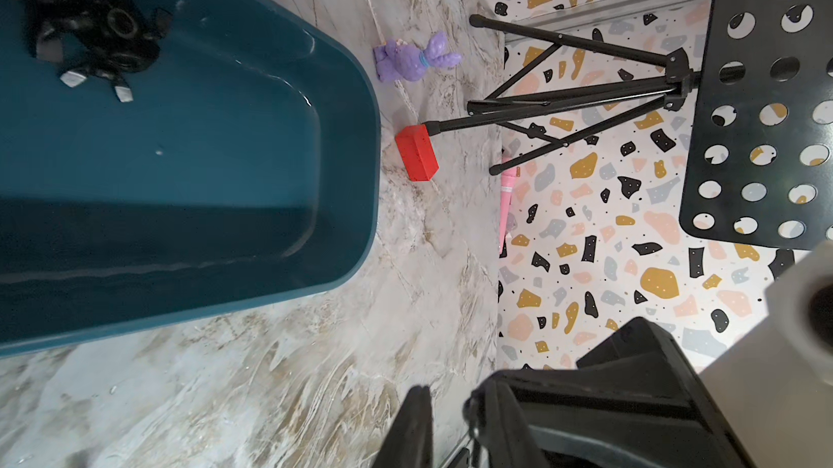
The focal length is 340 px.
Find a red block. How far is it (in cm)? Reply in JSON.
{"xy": [414, 143], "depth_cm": 38.7}
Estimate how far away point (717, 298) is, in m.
0.60
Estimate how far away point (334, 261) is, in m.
0.26
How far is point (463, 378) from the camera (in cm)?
56.6
